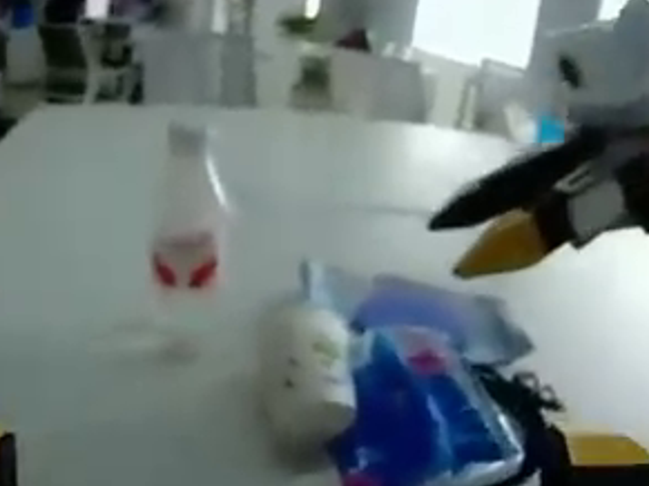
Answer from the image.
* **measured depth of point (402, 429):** 28.0 centimetres.
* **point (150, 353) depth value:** 34.5 centimetres.
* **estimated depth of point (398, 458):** 26.4 centimetres.
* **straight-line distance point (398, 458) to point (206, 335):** 19.0 centimetres.
